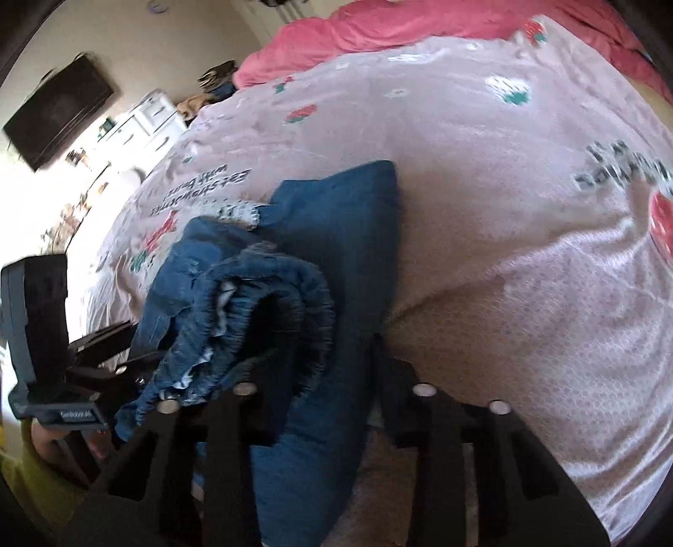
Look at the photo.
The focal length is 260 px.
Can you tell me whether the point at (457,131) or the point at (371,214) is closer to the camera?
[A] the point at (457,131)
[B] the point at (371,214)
B

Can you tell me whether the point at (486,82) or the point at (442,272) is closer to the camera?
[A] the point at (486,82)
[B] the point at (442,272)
B

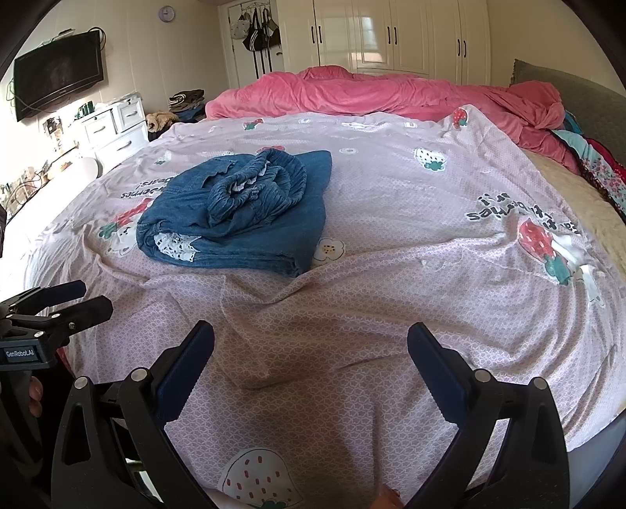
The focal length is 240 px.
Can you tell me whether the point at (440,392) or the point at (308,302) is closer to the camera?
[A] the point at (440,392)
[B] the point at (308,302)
A

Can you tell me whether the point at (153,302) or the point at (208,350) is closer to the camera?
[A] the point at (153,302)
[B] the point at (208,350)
B

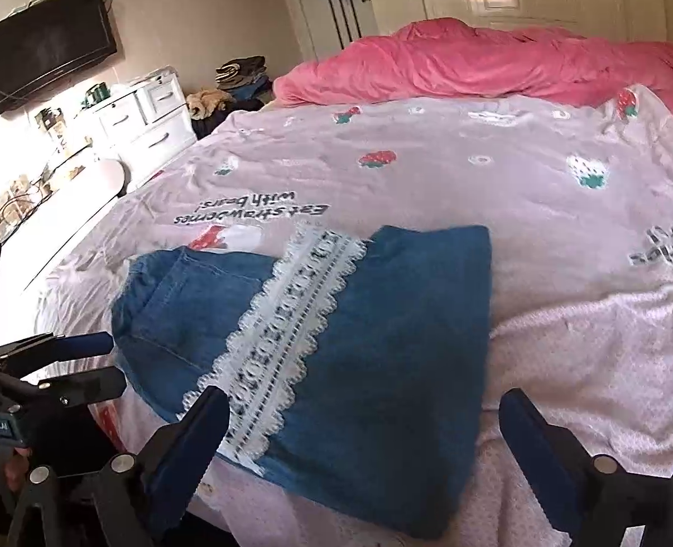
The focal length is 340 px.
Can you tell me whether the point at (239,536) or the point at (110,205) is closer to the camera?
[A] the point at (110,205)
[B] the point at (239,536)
B

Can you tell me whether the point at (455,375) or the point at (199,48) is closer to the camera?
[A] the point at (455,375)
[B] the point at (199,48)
A

